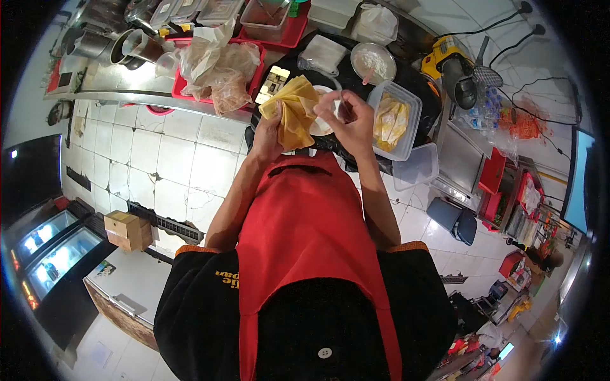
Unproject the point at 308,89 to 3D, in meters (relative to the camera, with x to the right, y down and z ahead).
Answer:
(0.014, -0.203, 0.352)

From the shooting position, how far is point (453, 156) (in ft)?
2.694

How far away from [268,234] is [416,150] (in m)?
0.678

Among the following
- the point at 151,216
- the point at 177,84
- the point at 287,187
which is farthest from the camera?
the point at 151,216

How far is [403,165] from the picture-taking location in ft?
2.300

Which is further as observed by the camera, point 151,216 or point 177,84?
point 151,216

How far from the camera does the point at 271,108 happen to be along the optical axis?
0.349 m

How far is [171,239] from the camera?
5.276ft

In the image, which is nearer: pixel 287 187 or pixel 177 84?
pixel 287 187

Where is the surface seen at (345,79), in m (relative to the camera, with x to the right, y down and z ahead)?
(0.163, -0.408, 0.618)

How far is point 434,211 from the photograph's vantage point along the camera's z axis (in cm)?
174.5

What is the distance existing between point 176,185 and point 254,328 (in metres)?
1.727

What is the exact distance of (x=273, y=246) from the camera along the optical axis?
269 millimetres

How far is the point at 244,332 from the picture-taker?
16.2 centimetres

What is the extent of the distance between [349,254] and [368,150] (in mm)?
194

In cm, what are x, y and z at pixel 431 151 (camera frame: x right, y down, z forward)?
(54.2, -16.9, 67.2)

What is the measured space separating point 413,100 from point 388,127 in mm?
170

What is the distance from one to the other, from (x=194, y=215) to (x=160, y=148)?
70.4cm

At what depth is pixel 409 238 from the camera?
188.7 centimetres

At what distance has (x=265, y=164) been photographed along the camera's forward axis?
15.65 inches

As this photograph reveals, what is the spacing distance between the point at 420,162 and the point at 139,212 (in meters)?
2.375

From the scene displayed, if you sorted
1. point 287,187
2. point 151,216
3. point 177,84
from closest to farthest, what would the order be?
point 287,187, point 177,84, point 151,216
